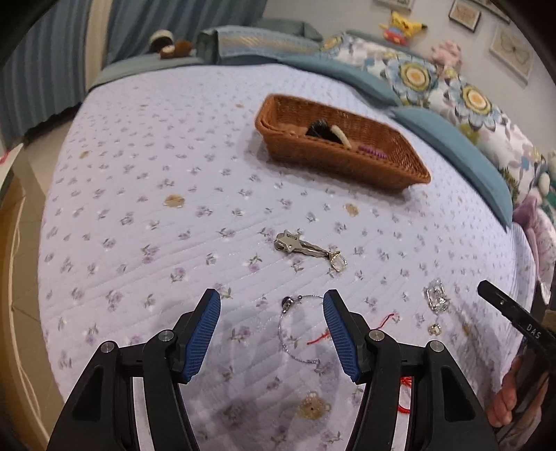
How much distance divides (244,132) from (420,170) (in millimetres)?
311

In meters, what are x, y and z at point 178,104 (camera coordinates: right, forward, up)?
(-0.209, 0.371, 0.290)

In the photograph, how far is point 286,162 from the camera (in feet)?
0.99

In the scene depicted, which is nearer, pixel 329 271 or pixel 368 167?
pixel 329 271

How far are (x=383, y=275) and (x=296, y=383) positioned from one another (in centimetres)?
14.7

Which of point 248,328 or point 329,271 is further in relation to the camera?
point 329,271

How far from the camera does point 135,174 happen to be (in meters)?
0.22

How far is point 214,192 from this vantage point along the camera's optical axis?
228 mm

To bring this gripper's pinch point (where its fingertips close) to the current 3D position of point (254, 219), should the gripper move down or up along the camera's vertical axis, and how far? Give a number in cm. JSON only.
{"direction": "up", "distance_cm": 5.3}

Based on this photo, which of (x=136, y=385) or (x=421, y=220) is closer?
(x=136, y=385)

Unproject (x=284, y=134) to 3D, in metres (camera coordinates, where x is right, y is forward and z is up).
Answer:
(0.014, 0.247, 0.129)

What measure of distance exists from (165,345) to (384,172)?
324mm

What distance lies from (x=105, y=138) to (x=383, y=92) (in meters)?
0.88

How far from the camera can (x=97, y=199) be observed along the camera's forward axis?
0.602 feet

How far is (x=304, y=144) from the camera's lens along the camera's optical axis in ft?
0.83

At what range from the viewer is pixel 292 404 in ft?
0.38

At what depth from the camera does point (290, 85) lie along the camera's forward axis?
63.5 cm

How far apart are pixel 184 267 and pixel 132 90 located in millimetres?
634

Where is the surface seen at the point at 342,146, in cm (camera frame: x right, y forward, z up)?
(9.1, 25.4, 11.9)

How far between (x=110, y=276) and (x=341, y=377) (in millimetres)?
205

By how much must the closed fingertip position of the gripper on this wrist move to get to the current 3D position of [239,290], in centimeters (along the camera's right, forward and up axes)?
(-2.7, 3.7, -0.8)

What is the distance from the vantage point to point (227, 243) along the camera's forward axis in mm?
192

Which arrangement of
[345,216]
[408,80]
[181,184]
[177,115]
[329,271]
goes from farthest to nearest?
[408,80]
[177,115]
[345,216]
[181,184]
[329,271]

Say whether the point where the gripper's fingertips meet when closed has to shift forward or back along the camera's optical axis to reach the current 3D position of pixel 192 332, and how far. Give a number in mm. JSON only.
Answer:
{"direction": "back", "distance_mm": 50}

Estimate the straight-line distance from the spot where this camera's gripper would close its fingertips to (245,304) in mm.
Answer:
41

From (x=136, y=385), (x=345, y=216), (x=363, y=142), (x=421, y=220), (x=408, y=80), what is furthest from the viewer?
(x=408, y=80)

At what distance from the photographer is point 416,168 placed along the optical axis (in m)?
0.30
